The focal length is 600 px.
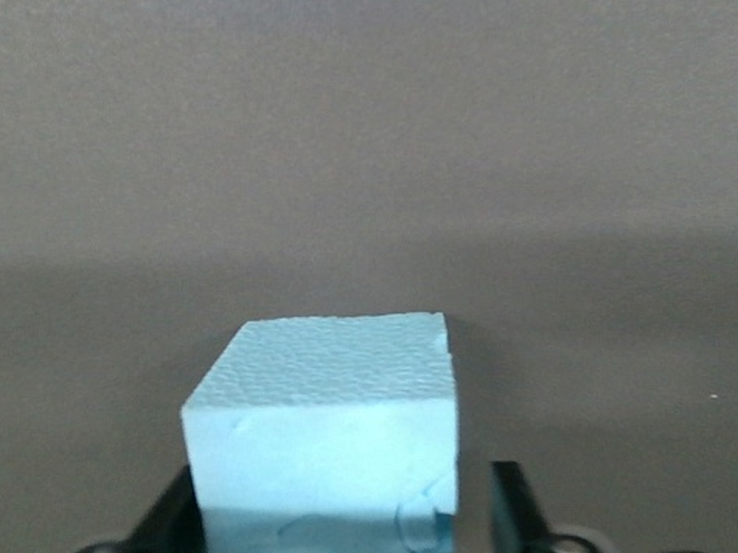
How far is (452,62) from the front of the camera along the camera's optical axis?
0.524 feet

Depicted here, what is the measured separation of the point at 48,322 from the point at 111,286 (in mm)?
22

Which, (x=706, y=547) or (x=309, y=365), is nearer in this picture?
(x=309, y=365)

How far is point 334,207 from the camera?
0.557 ft

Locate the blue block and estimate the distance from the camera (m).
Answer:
(325,490), 0.131 m

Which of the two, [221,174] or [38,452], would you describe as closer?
[221,174]

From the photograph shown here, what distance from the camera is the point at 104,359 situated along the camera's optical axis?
0.592ft

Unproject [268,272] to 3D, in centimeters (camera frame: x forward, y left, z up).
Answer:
(17.4, 2.9, 0.1)

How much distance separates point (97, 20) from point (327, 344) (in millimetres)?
103

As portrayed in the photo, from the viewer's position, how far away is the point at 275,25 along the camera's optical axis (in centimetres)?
15.9

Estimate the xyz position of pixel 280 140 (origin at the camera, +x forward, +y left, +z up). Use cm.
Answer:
(16.6, 2.4, 3.7)

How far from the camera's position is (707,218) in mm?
166

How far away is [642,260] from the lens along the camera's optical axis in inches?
6.70

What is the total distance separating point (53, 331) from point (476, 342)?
0.124 m

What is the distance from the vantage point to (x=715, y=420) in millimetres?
181

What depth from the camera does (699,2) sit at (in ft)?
0.503

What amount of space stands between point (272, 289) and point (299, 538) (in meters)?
0.070

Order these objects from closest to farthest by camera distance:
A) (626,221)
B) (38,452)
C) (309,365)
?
(309,365), (626,221), (38,452)
